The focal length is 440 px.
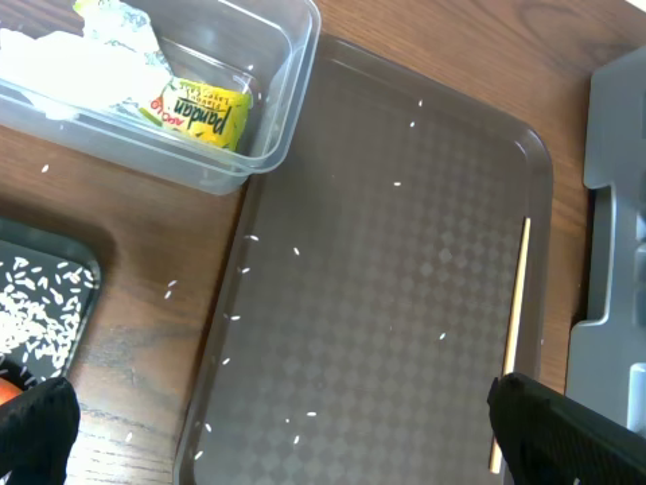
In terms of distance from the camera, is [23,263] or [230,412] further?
[230,412]

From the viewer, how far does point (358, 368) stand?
0.358 metres

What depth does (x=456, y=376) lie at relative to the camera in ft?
1.290

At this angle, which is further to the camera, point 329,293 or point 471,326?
point 471,326

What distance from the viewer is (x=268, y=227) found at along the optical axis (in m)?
0.349

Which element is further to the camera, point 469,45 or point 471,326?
point 469,45

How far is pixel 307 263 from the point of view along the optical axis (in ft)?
1.172

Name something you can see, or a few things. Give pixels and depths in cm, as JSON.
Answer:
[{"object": "brown tray", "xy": [390, 271], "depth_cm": 38.6}, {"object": "black tray", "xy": [55, 243], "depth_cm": 28.5}]

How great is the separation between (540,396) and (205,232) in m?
0.281

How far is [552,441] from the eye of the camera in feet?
0.257

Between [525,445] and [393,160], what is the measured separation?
13.46 inches

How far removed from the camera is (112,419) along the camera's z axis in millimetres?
283

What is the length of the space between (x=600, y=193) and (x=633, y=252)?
8.1 centimetres

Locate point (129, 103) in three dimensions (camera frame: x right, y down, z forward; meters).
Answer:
(-0.138, -0.100, 0.301)

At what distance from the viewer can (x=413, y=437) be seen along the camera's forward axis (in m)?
0.367

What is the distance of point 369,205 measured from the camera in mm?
390

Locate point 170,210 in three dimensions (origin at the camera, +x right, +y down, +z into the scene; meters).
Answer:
(-0.116, -0.024, 0.322)

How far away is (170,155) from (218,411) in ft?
0.600
